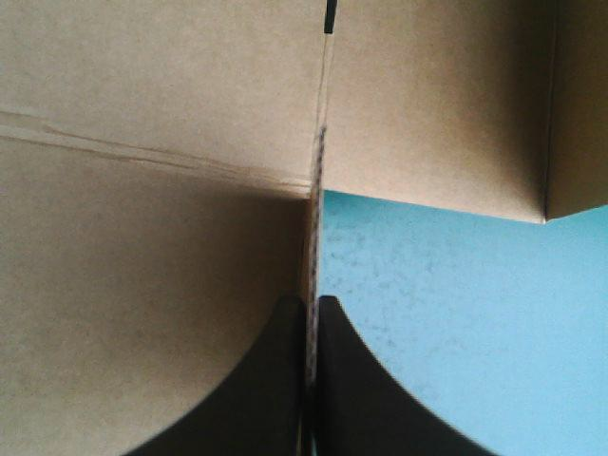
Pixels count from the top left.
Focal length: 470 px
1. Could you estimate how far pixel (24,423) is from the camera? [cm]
The depth is 16.6 centimeters.
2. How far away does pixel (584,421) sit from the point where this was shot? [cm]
Somewhere near 33.3 centimeters.
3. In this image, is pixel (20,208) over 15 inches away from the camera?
No
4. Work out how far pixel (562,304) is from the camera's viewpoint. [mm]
The depth is 323 millimeters.
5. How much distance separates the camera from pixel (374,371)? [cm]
Roughly 8.4 centimeters from the viewpoint.
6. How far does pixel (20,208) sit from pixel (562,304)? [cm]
It's about 32.4 centimeters.
